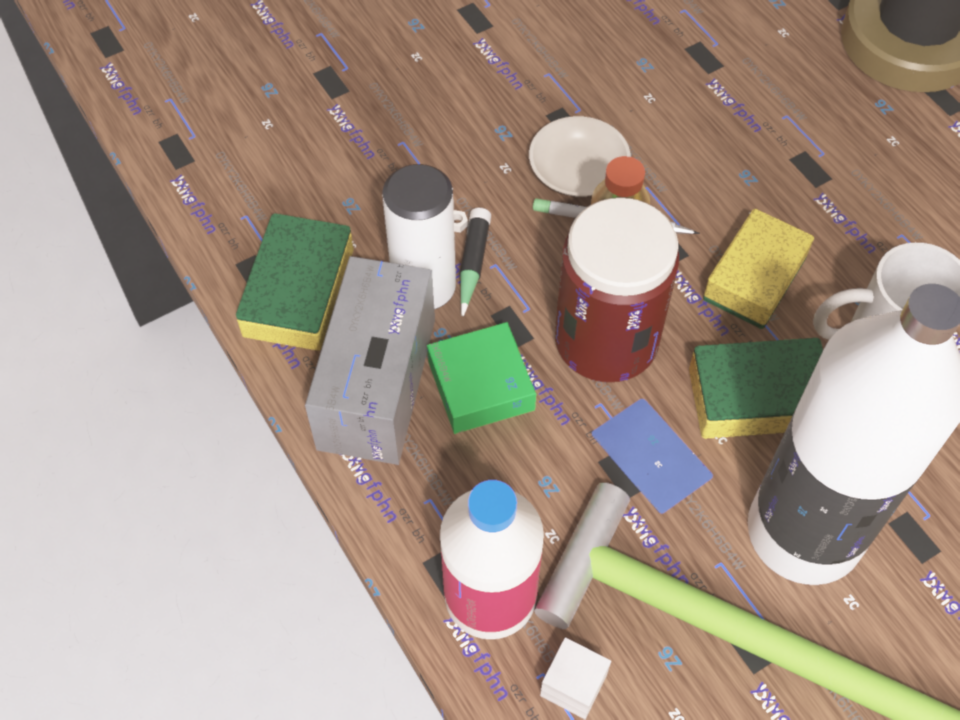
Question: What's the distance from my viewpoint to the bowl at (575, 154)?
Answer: ~112.0 cm.

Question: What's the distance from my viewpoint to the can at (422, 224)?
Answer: ~93.2 cm.

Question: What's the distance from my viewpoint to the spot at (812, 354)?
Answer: ~97.9 cm.

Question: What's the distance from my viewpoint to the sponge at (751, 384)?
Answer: ~96.5 cm.

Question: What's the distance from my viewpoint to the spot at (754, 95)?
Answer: ~116.1 cm.

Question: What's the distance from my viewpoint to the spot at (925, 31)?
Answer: ~113.0 cm.

